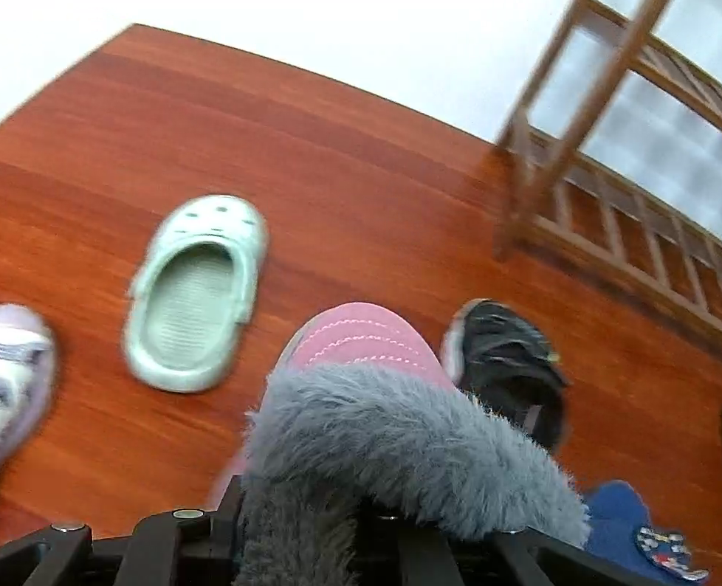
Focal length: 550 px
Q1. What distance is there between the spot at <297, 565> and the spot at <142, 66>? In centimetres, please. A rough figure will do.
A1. 64 cm

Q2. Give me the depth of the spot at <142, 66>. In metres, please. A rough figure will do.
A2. 0.59 m

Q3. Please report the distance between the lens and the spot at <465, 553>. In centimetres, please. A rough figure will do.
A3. 9 cm

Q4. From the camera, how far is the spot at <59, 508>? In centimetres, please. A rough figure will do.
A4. 27 cm

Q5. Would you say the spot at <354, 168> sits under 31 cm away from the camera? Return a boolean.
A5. false

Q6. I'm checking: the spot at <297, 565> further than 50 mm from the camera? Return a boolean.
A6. true

